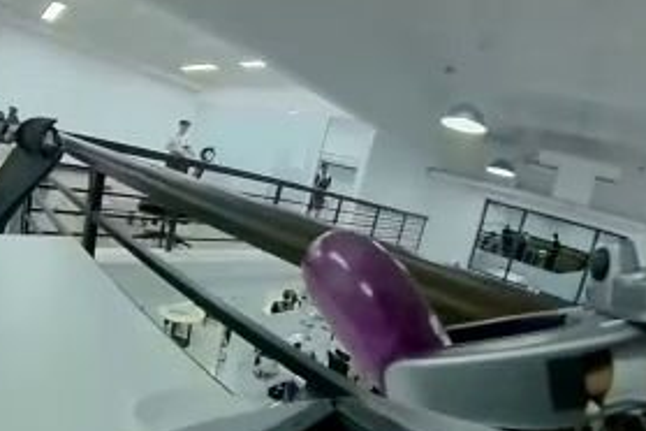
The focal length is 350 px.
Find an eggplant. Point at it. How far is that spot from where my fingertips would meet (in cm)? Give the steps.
Where the fingertips would meet: pixel (360, 398), depth ~ 11.0 cm
Eggplant: pixel (371, 304), depth ~ 14.4 cm
Ahead = object depth - fingertip depth = 14.4 - 11.0 = 3.4 cm
Right of the fingertips ~ 0.7 cm
Down from the fingertips ~ -2.5 cm
Total distance = sqrt(ahead**2 + right**2 + down**2) = sqrt(3.4**2 + 0.7**2 + (-2.5)**2) = 4.3 cm
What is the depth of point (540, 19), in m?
3.156
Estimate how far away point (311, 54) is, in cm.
376.6
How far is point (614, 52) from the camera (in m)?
3.104
